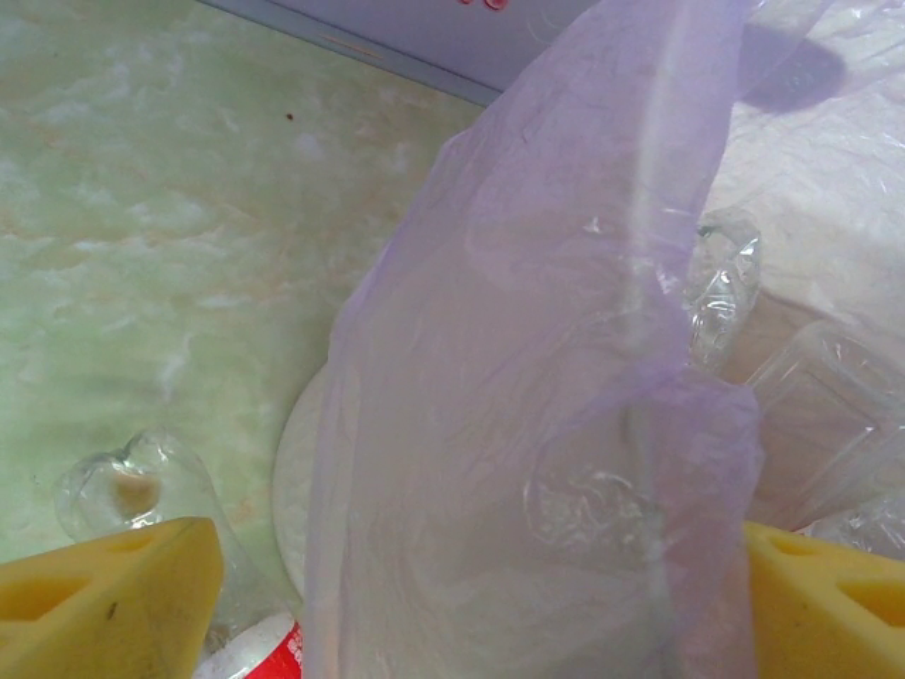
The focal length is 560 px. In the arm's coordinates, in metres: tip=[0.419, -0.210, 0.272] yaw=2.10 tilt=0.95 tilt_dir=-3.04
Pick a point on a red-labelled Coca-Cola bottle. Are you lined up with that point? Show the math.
Red-labelled Coca-Cola bottle: pixel (152, 481)
Going straight down, the gripper lands at: (234, 516)
Error right in the image ≈ -0.044 m
Error up in the image ≈ 0.016 m
Image right, in the arm's axes = (cos(yaw), sin(yaw)) = (cos(2.10), sin(2.10)) = (-0.505, 0.863)
Image up, in the arm's axes = (-sin(yaw), cos(yaw)) = (-0.863, -0.505)
Move = error right · image right + error up · image up = -0.044 · (-0.505, 0.863) + 0.016 · (-0.863, -0.505) = (0.008, -0.046) m
New position = tip + move = (0.419, -0.210) + (0.008, -0.046) = (0.427, -0.256) m
Distance to move = √(0.008² + (-0.046)²) = 0.047 m
Lined up (within 0.02 m)? 0.047 ≥ 0.02, so no
